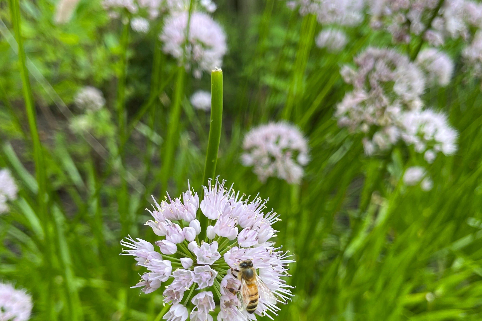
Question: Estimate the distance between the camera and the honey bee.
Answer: 14.8 centimetres.

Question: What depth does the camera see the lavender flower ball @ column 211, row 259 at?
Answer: 13.6 centimetres.

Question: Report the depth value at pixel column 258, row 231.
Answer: 13.8 centimetres.

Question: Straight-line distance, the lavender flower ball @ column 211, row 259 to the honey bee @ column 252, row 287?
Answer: 1.7 centimetres.

